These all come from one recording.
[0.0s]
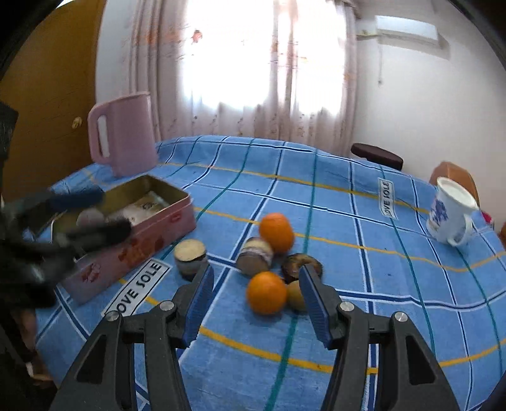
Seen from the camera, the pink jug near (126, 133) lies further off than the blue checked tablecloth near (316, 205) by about 0.062 meters.
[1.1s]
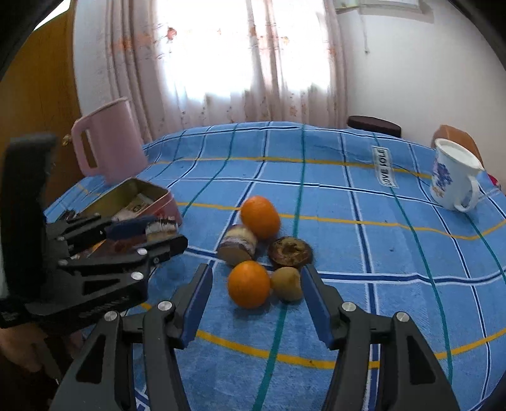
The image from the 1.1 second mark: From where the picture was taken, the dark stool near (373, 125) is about 1.452 meters away.
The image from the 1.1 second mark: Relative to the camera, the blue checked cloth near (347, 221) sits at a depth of 0.210 meters.
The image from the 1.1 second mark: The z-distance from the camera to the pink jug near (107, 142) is 0.350 meters.
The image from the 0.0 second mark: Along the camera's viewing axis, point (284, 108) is 1.342 meters out.
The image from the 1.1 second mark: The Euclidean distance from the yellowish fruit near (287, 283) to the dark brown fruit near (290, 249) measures 0.034 meters.
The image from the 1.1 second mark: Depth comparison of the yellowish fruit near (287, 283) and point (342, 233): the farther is point (342, 233).
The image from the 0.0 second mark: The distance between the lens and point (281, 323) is 0.146 meters.
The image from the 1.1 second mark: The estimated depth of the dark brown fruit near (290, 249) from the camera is 0.165 meters.
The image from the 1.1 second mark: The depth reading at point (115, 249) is 0.178 meters.
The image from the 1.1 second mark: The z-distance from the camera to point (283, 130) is 0.364 meters.
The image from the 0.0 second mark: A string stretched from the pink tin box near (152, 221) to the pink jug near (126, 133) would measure 0.342 meters.
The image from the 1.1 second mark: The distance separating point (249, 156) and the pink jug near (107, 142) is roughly 0.363 meters.
